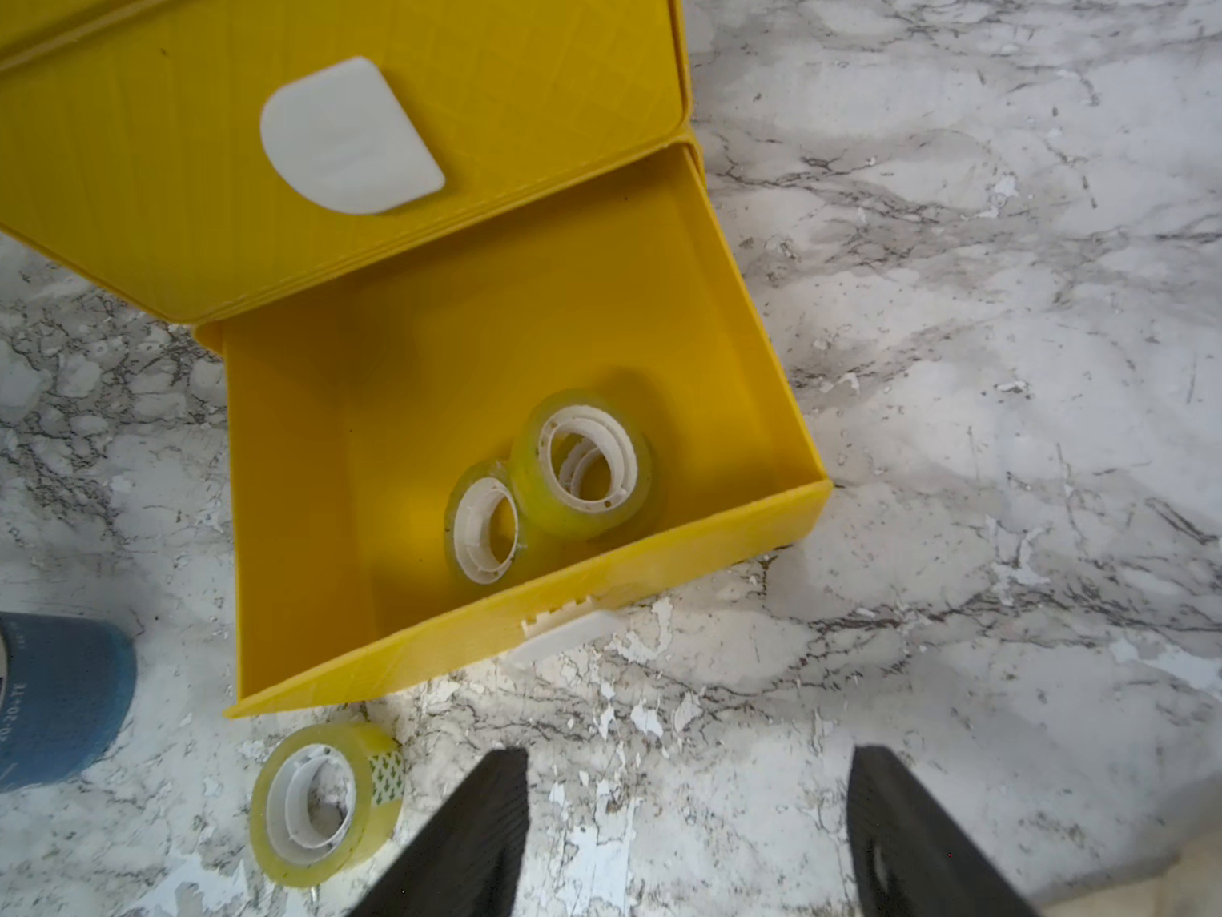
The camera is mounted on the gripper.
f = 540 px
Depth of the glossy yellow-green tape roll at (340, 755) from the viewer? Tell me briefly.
About 19.3 centimeters.
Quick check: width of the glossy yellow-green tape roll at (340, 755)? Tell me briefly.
Around 5.2 centimeters, I'd say.
